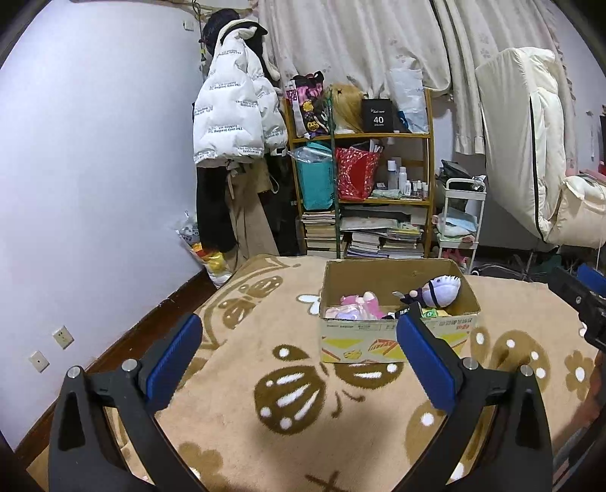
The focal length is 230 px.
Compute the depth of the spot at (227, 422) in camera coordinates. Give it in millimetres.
Somewhere near 258 millimetres.
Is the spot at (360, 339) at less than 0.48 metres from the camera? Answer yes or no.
Yes
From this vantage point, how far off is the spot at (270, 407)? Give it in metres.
Roughly 0.282 metres.
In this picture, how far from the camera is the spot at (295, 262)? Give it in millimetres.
It's about 671 millimetres away.
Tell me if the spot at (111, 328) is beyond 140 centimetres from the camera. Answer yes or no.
No
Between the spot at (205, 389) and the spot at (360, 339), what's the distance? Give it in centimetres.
About 26.2 centimetres.
